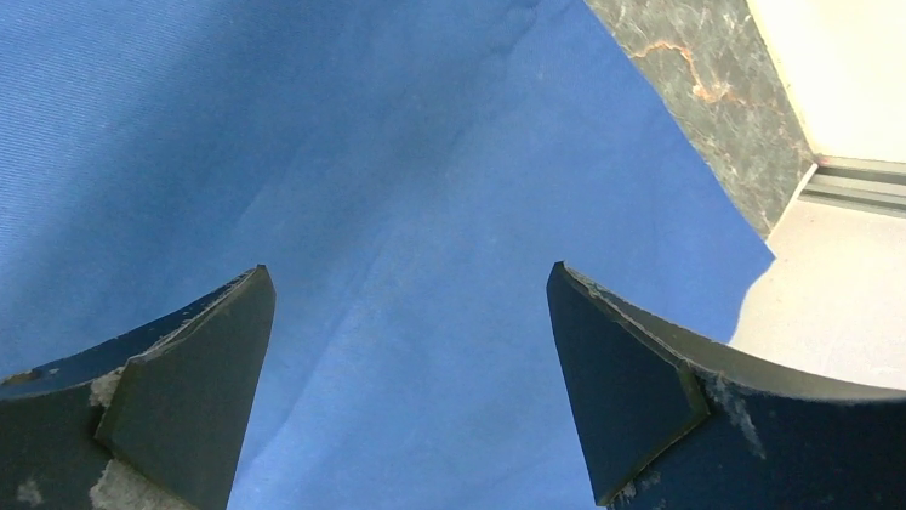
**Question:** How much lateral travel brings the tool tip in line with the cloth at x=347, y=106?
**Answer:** Measured sideways from the fingers, the position of the cloth is 0.027 metres left.

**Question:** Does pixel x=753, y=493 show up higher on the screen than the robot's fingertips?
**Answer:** No.

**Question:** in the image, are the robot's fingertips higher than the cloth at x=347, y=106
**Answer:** No.

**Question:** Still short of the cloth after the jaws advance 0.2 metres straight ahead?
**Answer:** no

